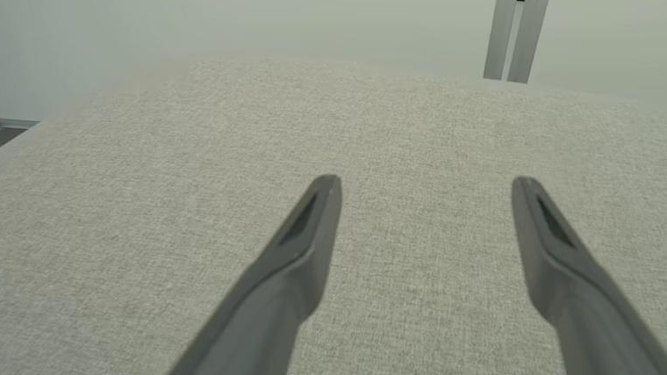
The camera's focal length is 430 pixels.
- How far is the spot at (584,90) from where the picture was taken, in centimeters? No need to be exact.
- 67 centimeters.
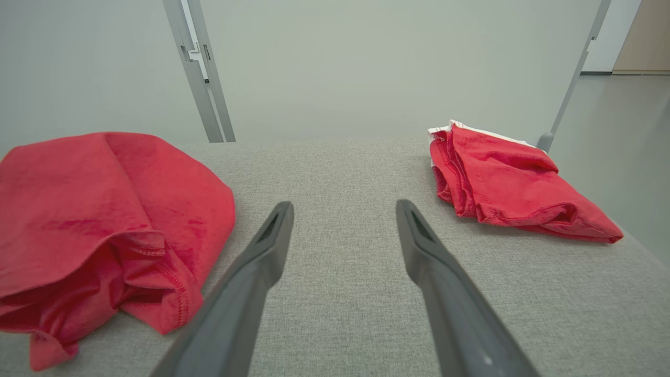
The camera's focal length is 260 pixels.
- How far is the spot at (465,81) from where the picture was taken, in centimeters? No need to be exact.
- 69 centimeters.
